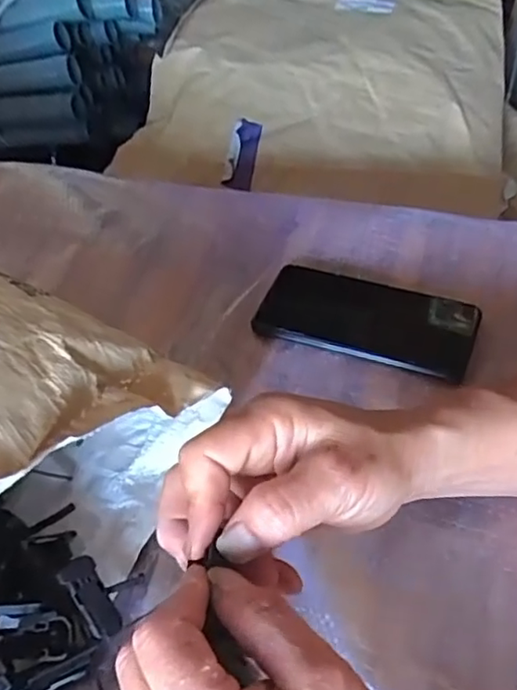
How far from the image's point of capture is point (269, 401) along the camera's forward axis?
10.65 inches

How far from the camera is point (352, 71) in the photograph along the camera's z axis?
879mm

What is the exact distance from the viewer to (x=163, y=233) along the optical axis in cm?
56.1

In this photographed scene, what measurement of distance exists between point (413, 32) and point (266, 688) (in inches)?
38.85

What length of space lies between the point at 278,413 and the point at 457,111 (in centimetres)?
75.7

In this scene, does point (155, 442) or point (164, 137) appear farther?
point (164, 137)

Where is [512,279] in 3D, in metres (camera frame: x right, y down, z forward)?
(0.205, -0.050, 0.480)

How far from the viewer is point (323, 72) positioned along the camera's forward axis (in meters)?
0.862

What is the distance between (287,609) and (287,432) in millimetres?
77

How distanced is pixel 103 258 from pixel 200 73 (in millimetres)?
415

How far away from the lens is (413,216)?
1.793 ft

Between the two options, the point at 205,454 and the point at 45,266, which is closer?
the point at 205,454

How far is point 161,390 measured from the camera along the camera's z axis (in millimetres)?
371

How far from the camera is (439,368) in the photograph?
42.0 cm

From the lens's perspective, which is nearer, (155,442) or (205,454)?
(205,454)

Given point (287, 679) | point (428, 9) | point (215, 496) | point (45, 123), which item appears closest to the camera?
point (287, 679)

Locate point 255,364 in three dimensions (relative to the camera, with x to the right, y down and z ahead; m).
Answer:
(0.000, 0.017, 0.455)

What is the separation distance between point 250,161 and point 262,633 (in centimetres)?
68.3

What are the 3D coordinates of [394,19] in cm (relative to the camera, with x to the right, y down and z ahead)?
(21.4, -48.7, 98.8)

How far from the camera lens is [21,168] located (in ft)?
2.093

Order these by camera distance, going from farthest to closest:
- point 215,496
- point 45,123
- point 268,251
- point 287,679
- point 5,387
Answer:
point 45,123, point 268,251, point 5,387, point 215,496, point 287,679

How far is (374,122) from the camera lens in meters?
0.843

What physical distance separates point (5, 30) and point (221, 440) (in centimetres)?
77.7
